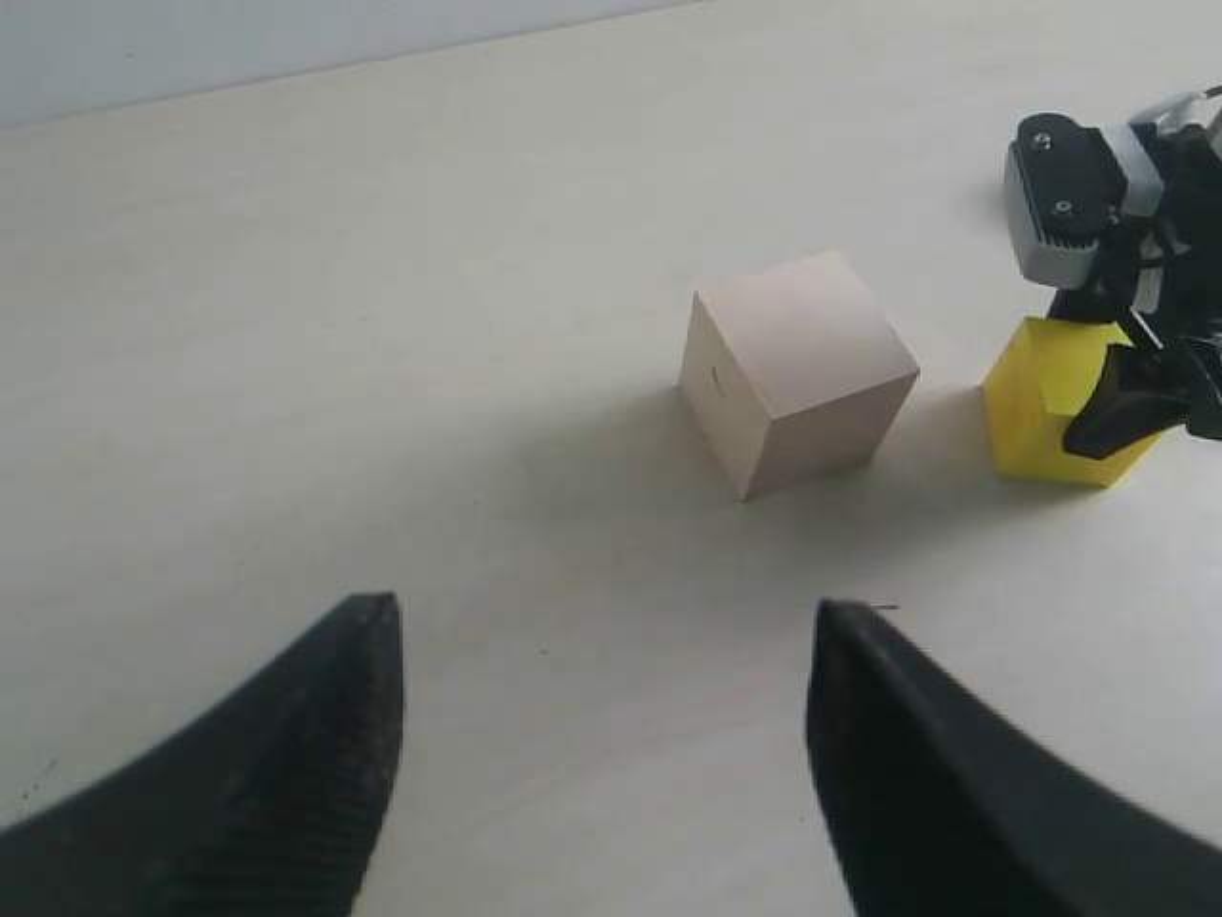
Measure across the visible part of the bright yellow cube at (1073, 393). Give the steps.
True size ~ 8.3 cm
Edge pixels: (1064, 483), (1081, 323)
Apparent size = sqrt((1081 - 1064)**2 + (483 - 323)**2) = 161 px
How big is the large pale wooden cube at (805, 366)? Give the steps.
True size ~ 11.3 cm
Edge pixels: (689, 406), (897, 335)
Apparent size = sqrt((897 - 689)**2 + (406 - 335)**2) = 220 px
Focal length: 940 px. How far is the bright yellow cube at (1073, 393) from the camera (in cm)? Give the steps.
Depth = focal length * true size / apparent size = 940 * 8.3 / 161 = 48.5 cm
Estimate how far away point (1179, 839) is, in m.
0.070
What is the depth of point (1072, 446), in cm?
44.3
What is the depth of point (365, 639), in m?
0.101
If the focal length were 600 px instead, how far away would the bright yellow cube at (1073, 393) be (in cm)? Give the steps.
Depth = focal length * true size / apparent size = 600 * 8.3 / 161 = 30.9 cm
